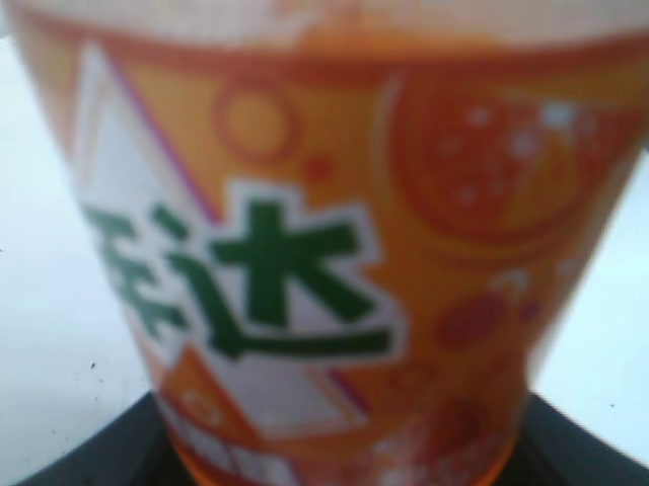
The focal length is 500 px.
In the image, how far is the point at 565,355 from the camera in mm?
199

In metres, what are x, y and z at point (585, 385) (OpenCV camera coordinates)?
(0.098, 0.060, 0.189)

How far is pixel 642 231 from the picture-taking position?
25.3cm

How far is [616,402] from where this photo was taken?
184mm

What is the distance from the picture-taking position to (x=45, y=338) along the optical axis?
0.199 m

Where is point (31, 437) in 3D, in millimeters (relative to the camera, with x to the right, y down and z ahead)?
(-97, 70, 166)

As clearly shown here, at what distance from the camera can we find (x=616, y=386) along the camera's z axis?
18.9 cm

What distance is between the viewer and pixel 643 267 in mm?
235

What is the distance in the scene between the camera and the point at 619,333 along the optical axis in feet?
0.679

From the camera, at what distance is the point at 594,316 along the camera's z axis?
0.214 meters

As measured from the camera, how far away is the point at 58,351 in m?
0.195

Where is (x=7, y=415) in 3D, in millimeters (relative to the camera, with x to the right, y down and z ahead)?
(-107, 64, 170)
